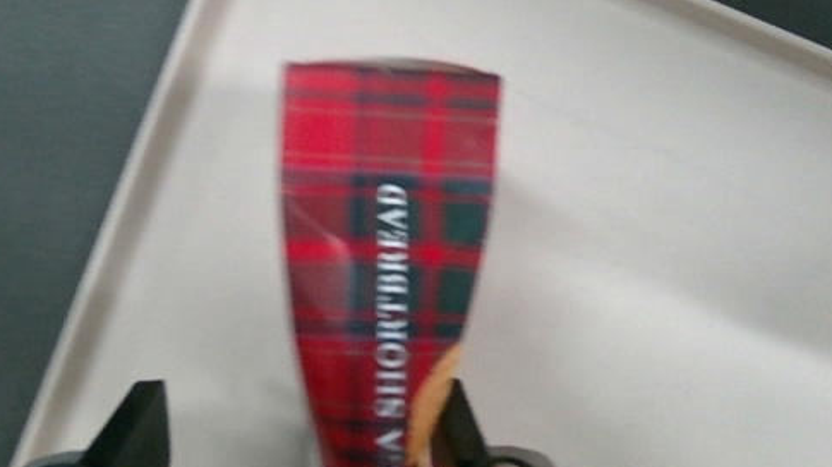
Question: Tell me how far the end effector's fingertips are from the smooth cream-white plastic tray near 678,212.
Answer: 14.7 centimetres.

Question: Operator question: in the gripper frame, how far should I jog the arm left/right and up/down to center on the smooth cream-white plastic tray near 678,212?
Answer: 12.7 centimetres to the right, then 3.3 centimetres up.

